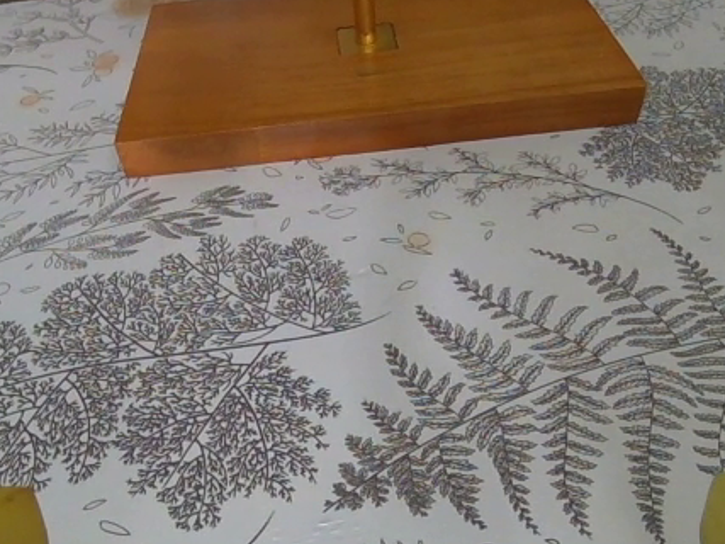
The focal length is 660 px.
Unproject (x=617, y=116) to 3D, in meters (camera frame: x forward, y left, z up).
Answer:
(0.269, -0.104, 0.063)

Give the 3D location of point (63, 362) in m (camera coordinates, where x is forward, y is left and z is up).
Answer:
(0.210, 0.096, -0.029)

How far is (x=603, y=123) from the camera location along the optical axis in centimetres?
27.1

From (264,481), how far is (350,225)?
100mm

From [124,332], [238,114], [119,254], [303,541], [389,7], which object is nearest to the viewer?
[303,541]

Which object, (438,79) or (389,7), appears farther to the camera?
(389,7)

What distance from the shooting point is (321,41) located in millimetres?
299

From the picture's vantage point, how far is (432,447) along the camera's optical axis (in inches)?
7.13

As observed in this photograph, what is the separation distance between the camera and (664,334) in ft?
0.660

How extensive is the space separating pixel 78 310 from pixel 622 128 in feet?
0.723

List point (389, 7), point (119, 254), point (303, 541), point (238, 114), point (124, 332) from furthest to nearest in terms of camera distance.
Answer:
point (389, 7) > point (238, 114) > point (119, 254) > point (124, 332) > point (303, 541)

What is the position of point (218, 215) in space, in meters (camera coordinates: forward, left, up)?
(0.252, 0.055, 0.022)

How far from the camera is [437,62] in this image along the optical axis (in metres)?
0.281

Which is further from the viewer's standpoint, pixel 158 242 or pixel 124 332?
pixel 158 242

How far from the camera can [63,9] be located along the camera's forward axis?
381 mm

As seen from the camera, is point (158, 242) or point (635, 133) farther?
point (635, 133)

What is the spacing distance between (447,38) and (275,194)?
0.109 meters

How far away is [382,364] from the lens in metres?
0.201

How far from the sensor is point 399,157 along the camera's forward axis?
0.267 meters

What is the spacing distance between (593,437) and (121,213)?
0.187m

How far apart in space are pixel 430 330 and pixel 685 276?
86 mm

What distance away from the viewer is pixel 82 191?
26.8 centimetres

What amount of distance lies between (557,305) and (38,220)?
0.198 m
